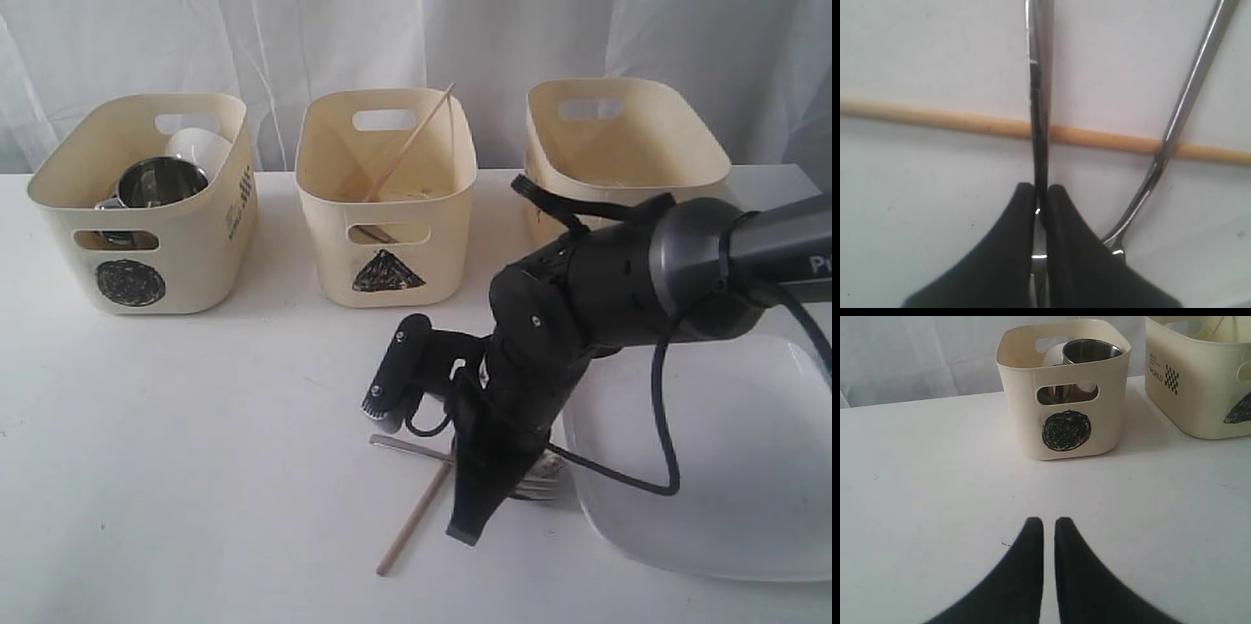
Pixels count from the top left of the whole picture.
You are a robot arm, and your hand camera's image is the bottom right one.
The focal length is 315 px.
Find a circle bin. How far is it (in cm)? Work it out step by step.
Pixel: (1064, 431)
Edge pixels: (1006, 396), (1125, 383)
Size in pixels = √((1125 - 1006)² + (396 - 383)²) = 120 px
Physical size ≈ 15.1 cm
Distance from the camera = focal length · physical size / size in pixels = 315 · 15.1 / 120 = 39.6 cm
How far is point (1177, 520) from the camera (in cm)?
35.9
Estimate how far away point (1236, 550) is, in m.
0.321
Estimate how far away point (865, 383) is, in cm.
75.5
